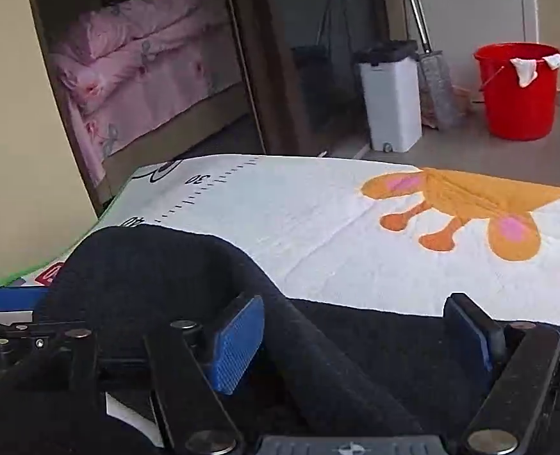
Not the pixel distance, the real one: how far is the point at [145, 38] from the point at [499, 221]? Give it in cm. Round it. 167 cm
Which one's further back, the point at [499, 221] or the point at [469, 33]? the point at [469, 33]
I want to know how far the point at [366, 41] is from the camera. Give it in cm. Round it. 212 cm
